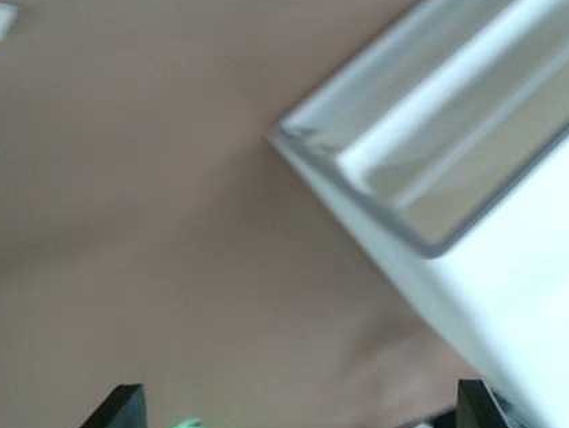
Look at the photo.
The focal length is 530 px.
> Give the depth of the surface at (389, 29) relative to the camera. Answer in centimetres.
53.7
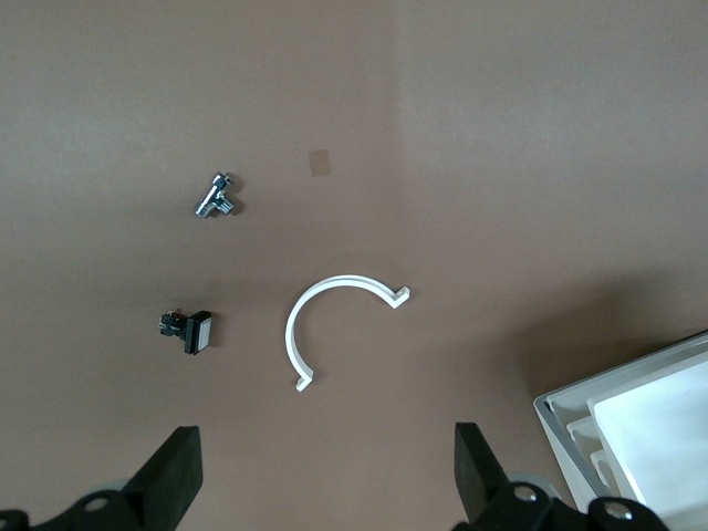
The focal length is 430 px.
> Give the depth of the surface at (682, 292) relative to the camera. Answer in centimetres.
55.1
